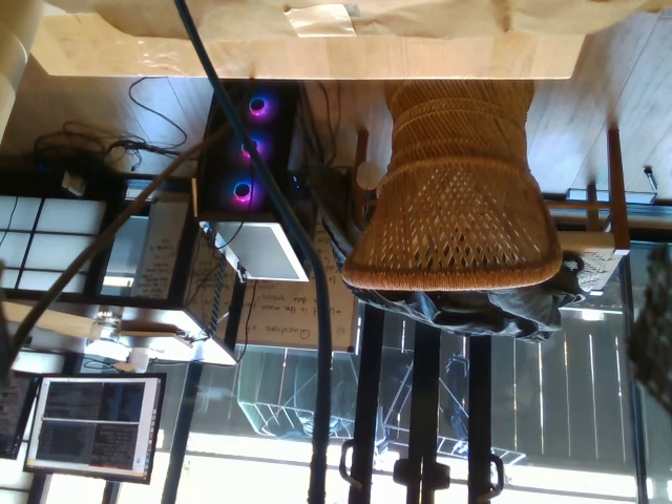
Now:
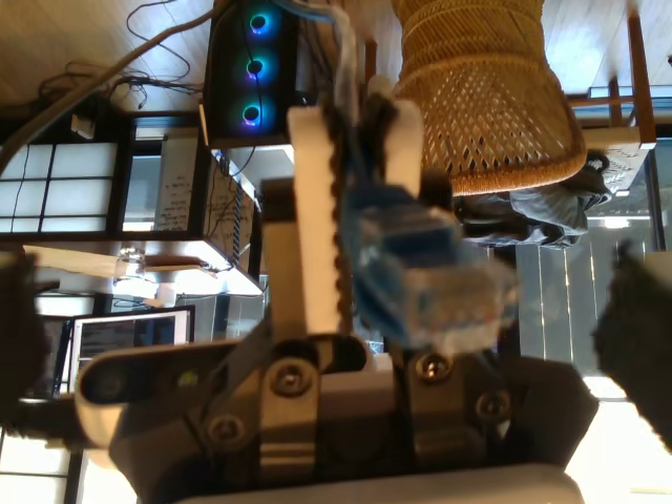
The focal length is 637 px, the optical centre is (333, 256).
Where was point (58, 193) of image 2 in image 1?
[41, 247]
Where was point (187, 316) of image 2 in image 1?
[157, 384]
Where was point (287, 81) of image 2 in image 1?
[279, 162]
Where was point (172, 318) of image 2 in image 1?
[142, 385]
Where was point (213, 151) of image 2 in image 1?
[201, 223]
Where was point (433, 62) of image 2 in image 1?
[420, 159]
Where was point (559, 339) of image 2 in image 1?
[530, 425]
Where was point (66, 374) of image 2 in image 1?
[28, 433]
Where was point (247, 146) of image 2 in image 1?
[235, 221]
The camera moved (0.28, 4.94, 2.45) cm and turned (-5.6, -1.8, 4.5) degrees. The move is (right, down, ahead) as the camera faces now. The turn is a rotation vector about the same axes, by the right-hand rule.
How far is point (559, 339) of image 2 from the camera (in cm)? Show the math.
Match in image 1: (530, 425)
Lens distortion: small
Without the rotation = (530, 425) rotated by (5.6, 1.8, -4.5) degrees = (558, 345)
Shift in y = 345 - 339 = 6 px, too small to triangulate
Depth by eye ≈ 313.4 cm
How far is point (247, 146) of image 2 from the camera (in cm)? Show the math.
Match in image 1: (235, 221)
Lens distortion: small
Without the rotation = (235, 221) rotated by (5.6, 1.8, -4.5) degrees = (250, 165)
Shift in y = 165 - 146 = 19 px
Pixels from centre = 165 - 256 = -91 px
Depth = (focal length · move down - pixels from centre · move ahead) / shift = (637 · 4.94 - (-91) · 2.45) / 19 = (3146.78 - (-222.95)) / 19 = 3369.73 / 19 = 177.4 cm
